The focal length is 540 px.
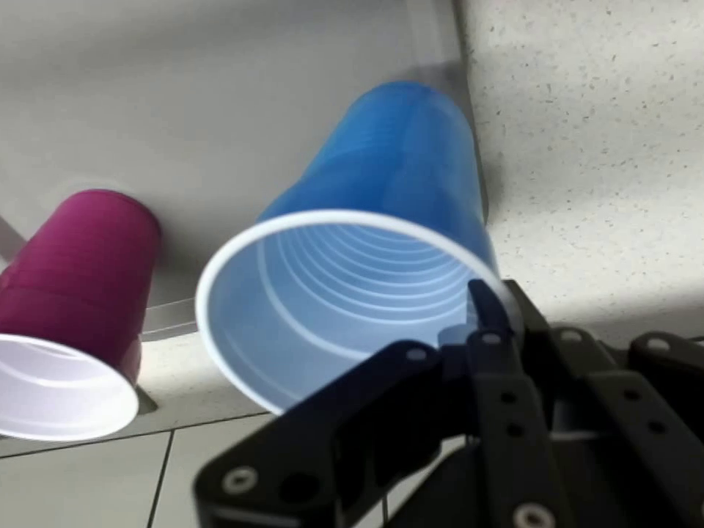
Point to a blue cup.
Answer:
[396, 165]

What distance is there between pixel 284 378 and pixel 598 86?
0.231m

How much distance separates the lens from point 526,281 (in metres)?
0.395

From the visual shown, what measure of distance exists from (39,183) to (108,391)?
0.128 metres

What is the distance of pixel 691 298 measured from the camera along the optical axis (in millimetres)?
412

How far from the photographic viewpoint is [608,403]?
90mm

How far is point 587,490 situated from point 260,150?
0.264 metres

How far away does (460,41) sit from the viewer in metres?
0.268

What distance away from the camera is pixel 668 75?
279mm

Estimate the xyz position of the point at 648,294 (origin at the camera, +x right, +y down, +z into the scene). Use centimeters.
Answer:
(23.6, 2.4, 40.7)

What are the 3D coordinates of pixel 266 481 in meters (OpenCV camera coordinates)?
(-0.013, 0.034, 0.085)

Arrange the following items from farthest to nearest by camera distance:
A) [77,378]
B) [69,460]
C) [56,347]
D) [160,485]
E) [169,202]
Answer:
1. [69,460]
2. [160,485]
3. [169,202]
4. [77,378]
5. [56,347]

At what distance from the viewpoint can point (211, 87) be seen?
0.929 feet

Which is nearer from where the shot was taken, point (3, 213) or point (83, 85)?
point (83, 85)

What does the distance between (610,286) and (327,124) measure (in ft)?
0.836

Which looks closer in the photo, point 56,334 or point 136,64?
point 56,334

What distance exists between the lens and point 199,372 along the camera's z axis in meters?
0.468

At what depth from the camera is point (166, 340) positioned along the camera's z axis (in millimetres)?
436
